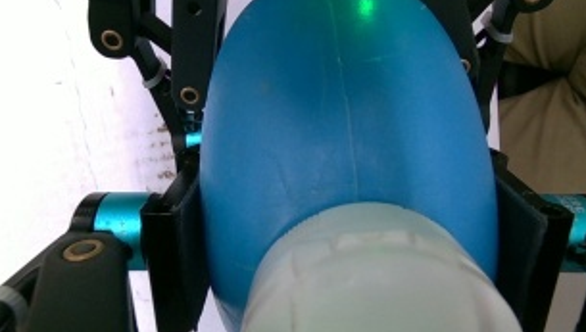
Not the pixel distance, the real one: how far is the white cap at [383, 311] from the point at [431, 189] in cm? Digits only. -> 2.4
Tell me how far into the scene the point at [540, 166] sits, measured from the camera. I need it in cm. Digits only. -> 42.6
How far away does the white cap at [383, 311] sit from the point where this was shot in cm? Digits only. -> 5.1
